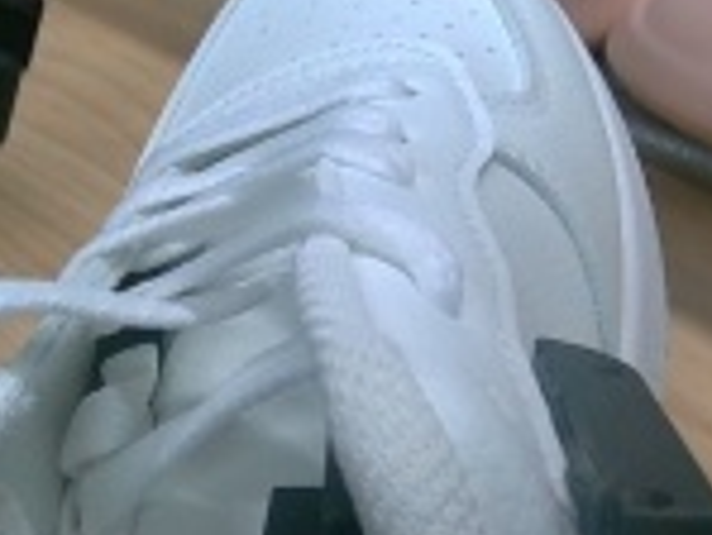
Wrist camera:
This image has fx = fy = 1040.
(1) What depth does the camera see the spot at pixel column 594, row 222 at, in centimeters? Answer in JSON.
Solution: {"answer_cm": 15.7}
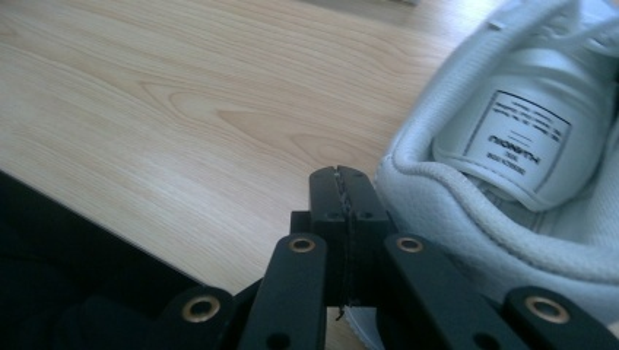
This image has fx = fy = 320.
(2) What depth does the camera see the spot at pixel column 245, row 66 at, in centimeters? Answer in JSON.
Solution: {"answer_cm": 25.1}
